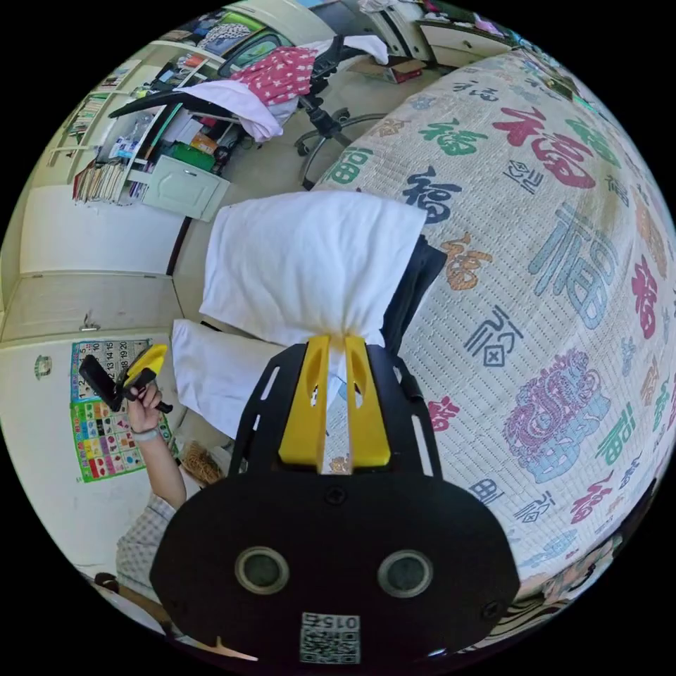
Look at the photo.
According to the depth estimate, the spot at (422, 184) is 196 millimetres from the camera.
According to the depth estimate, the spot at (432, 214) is 195 millimetres from the camera.
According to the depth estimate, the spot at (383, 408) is 74 millimetres from the camera.
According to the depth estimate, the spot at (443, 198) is 186 millimetres from the camera.
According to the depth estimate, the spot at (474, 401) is 187 millimetres from the camera.
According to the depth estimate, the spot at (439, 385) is 207 millimetres from the camera.
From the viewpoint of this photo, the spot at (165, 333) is 1449 millimetres away.
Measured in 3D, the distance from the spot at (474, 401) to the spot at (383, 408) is 183 millimetres.
